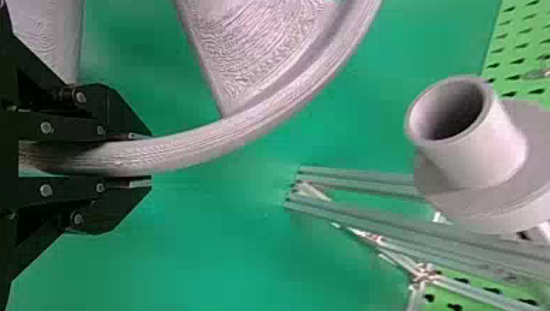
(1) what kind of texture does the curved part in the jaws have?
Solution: fine lines or ridges
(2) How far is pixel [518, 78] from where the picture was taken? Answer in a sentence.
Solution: The distance between the lens and pixel [518, 78] is 71.5 cm.
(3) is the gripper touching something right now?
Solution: yes, a curved grey rim
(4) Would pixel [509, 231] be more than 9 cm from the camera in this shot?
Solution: Yep.
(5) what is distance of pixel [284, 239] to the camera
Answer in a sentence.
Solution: The camera sees pixel [284, 239] at a depth of 40.7 cm.
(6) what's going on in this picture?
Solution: a black gripper is holding the rim of a curved grey part above a green surface, with metal bars and a grey flanged tube off to the right.
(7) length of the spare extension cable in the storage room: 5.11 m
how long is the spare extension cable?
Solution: the spare extension cable is 5.11 m long.
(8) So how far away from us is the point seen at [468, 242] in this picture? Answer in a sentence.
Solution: Looking through the camera, the point seen at [468, 242] is about 23.0 cm away.
